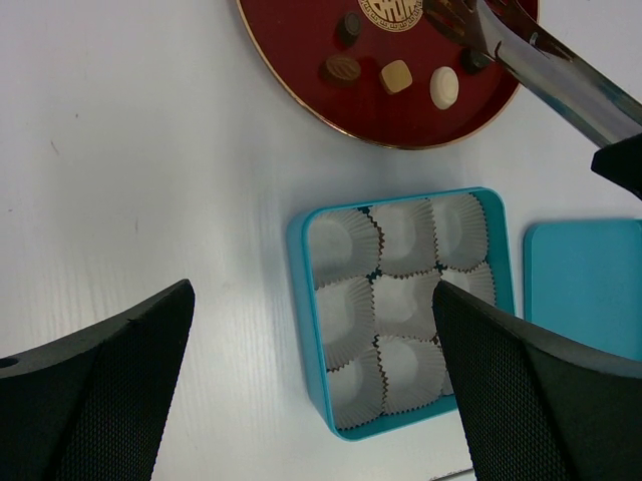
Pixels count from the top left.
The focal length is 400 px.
Q1. State the lateral offset of the blue box @ (498, 258) with respect to the gripper tips.
A1. 16.6 cm to the right

Q2. Which way, and how far, should the hand shift sideways to be centered on the chocolate @ (339, 70)?
A2. 2.0 cm to the right

Q3. what sideways move puts the gripper in line with the gold round emblem?
A3. 7.3 cm to the right

Q4. fingertips to the gold round emblem, forward component along the gripper's axis only?
A4. approx. 31.3 cm

Q5. In this image, is the red plate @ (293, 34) less than 35 cm from the tips of the fingers?
A5. yep

Q6. Would the gripper have to move left or right to meet the lid @ (583, 266)?
A6. right

Q7. how far till the fingertips are even with the chocolate @ (339, 70)
A7. approx. 24.5 cm

